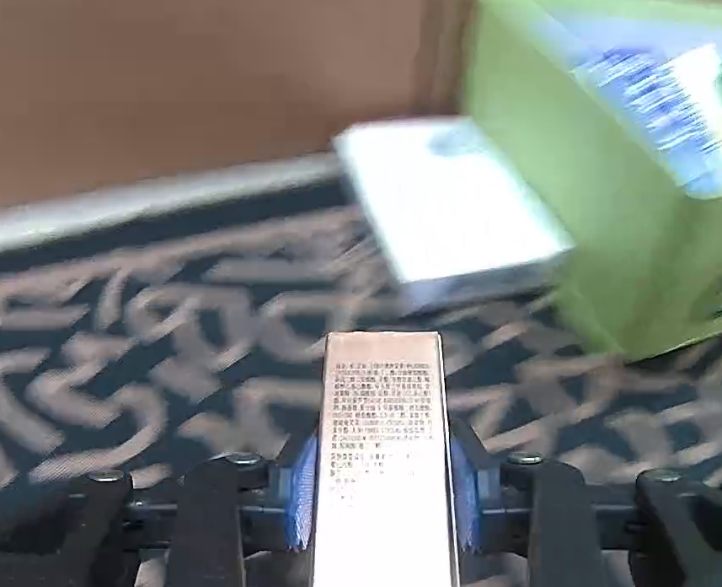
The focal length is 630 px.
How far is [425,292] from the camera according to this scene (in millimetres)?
237

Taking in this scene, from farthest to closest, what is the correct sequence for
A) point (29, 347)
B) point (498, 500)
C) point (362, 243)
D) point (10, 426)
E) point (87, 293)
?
point (362, 243)
point (87, 293)
point (29, 347)
point (10, 426)
point (498, 500)

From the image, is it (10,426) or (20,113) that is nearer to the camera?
(10,426)

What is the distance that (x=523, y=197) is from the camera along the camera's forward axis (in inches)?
10.61

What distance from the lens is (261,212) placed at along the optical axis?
0.285 metres

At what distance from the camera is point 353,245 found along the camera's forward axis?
27.1cm

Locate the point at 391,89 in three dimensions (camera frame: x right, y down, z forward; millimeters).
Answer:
(15, -102, 304)

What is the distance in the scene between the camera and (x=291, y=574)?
166 millimetres

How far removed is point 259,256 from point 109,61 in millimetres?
110

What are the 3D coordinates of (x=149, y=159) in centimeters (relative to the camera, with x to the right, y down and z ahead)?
(-10.3, -6.4, 28.7)

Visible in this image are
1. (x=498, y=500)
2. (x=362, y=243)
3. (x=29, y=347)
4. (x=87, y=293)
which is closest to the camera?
(x=498, y=500)

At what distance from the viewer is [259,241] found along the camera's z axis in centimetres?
26.9

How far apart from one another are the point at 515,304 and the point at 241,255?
116mm

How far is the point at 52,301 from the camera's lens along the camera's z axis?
238mm

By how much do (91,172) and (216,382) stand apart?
13.5cm

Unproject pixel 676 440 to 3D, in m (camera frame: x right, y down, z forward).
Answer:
(0.116, 0.055, 0.207)

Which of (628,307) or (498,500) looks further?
(628,307)

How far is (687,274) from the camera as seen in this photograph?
7.63 inches

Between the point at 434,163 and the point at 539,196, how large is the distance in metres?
0.053

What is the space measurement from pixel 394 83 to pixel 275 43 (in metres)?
0.066

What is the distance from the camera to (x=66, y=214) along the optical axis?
0.913ft

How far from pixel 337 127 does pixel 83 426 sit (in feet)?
0.623

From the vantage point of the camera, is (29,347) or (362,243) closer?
(29,347)
